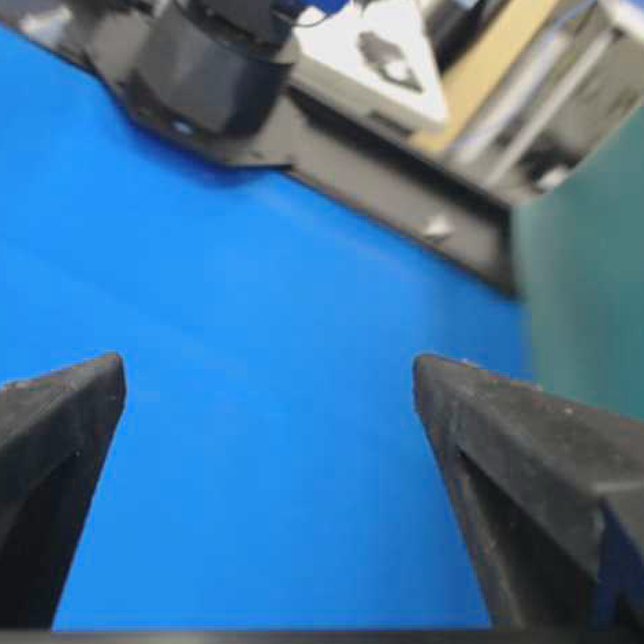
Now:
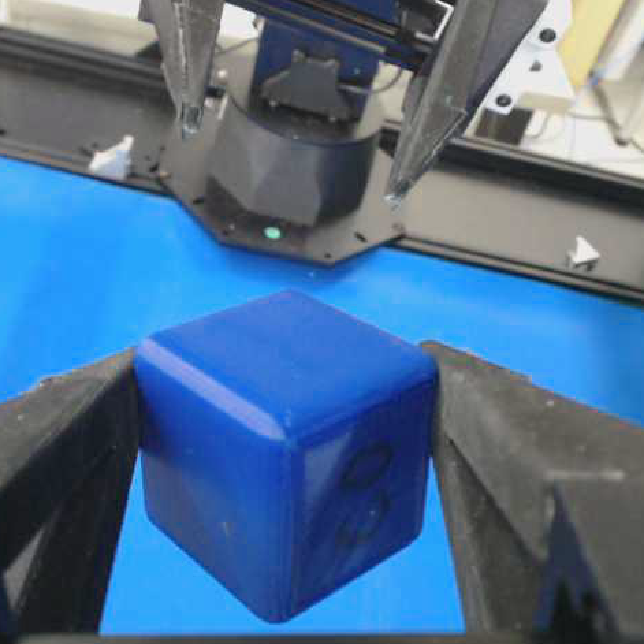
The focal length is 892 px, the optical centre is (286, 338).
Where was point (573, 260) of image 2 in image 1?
[427, 233]
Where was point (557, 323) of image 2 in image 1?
[407, 274]
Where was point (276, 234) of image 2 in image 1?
[183, 129]
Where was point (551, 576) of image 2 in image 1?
on the gripper
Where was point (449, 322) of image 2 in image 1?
[319, 245]
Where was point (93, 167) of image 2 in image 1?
[29, 29]
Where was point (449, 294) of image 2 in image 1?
[322, 225]
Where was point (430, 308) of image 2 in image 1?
[305, 230]
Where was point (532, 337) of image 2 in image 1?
[385, 278]
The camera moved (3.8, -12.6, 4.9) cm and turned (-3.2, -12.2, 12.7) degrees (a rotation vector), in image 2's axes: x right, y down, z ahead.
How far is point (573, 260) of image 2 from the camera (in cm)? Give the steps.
In image 1: (427, 233)
Lens distortion: small
Corrected for the turn = (427, 233) rotated by (3.2, 12.2, -12.7) degrees = (598, 123)
Disparity in y = 123 − 260 = -137 px
Pixels from centre = 123 − 338 = -215 px
Depth = (focal length × move down − pixels from centre × move ahead) ÷ disparity = (892 × (-12.6) − (-215) × 4.9) ÷ (-137) = (-11239.2 − (-1053.5)) ÷ (-137) = -10185.7 ÷ (-137) = 74.3 cm
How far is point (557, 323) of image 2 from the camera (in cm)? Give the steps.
In image 1: (407, 274)
Lens distortion: small
Corrected for the turn = (407, 274) rotated by (3.2, 12.2, -12.7) degrees = (585, 171)
Disparity in y = 171 − 323 = -152 px
Pixels from centre = 171 − 338 = -167 px
Depth = (focal length × move down − pixels from centre × move ahead) ÷ disparity = (892 × (-12.6) − (-167) × 4.9) ÷ (-152) = (-11239.2 − (-818.3)) ÷ (-152) = -10420.9 ÷ (-152) = 68.6 cm
